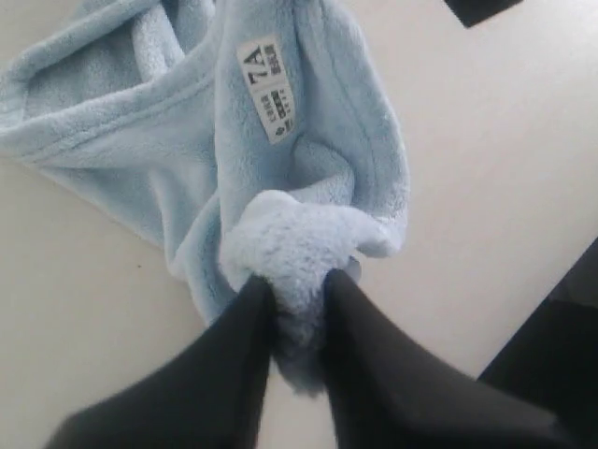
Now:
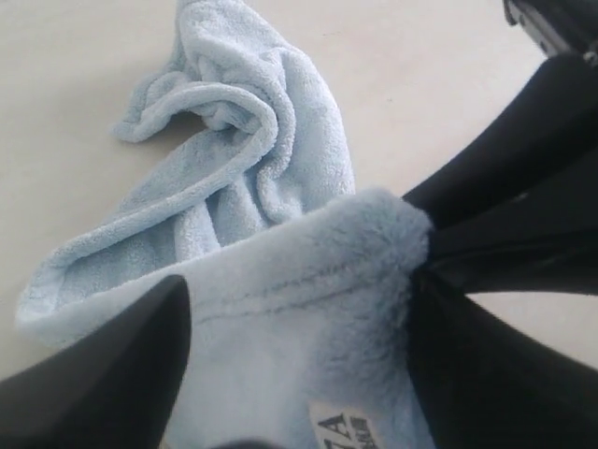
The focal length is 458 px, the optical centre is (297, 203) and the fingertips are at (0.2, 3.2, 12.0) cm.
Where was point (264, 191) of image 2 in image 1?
out of view
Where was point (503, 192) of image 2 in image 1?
out of view
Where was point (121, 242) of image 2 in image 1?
[80, 51]
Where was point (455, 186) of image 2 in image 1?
out of view
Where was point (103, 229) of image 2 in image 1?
[58, 36]
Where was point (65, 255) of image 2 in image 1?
[25, 67]
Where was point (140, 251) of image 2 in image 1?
[101, 60]
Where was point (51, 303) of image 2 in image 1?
[19, 117]
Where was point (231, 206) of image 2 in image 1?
[191, 9]
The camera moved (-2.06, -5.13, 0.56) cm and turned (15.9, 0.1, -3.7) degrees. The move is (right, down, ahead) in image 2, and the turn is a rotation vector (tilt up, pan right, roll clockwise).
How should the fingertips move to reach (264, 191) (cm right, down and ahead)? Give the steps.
Same point in image 1: out of view, so can't triangulate
Depth by eye ≈ 37.6 cm
Right of the camera = (x - centre x) * depth / focal length = (264 - 297) * 37.6 / 458 = -2.7 cm
Down from the camera = (y - centre y) * depth / focal length = (191 - 203) * 37.6 / 458 = -1.0 cm
Offset = (right, down, depth) - fingertips = (-2.7, -1.0, 37.6) - (0.2, 3.2, 12.0) = (-2.9, -4.2, 25.6) cm
Between the fingers? no
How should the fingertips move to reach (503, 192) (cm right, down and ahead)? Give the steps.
Same point in image 1: out of view, so can't triangulate
Depth by eye ≈ 10.8 cm
Right of the camera = (x - centre x) * depth / focal length = (503 - 297) * 10.8 / 458 = 4.9 cm
Down from the camera = (y - centre y) * depth / focal length = (192 - 203) * 10.8 / 458 = -0.3 cm
Offset = (right, down, depth) - fingertips = (4.9, -0.3, 10.8) - (0.2, 3.2, 12.0) = (4.7, -3.5, -1.2) cm
Between the fingers? no
